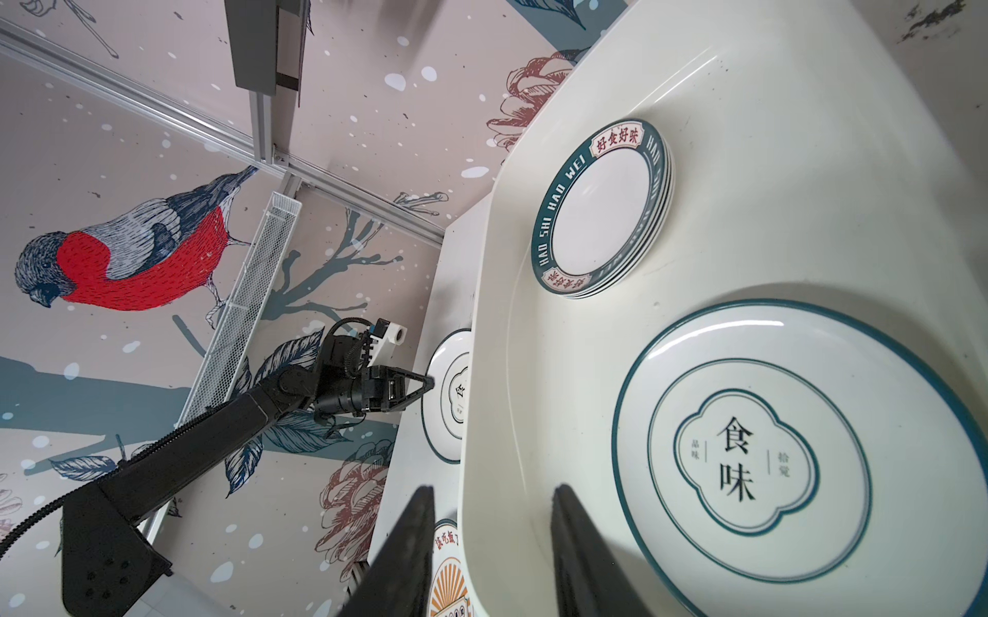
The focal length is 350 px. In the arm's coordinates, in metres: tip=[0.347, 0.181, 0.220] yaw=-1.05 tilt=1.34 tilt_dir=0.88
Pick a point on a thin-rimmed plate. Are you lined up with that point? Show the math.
Thin-rimmed plate: pixel (797, 448)
Going straight down, the gripper lands at: (796, 544)
Gap right in the image ≈ 0.021 m
Gap up in the image ≈ 0.040 m
Image right, in the arm's axes = (cos(yaw), sin(yaw)) = (cos(-1.05), sin(-1.05)) = (0.498, -0.867)
Image up, in the arm's axes = (-sin(yaw), cos(yaw)) = (0.867, 0.498)
Move = gap right × image right + gap up × image up = 0.021 × (0.498, -0.867) + 0.040 × (0.867, 0.498) = (0.045, 0.002) m
Target = tip + move = (0.347, 0.181) + (0.045, 0.002) = (0.392, 0.183) m
Length of the move = √(0.045² + 0.002²) = 0.045 m
Lined up (within 0.02 m)? 0.045 ≥ 0.02, so no
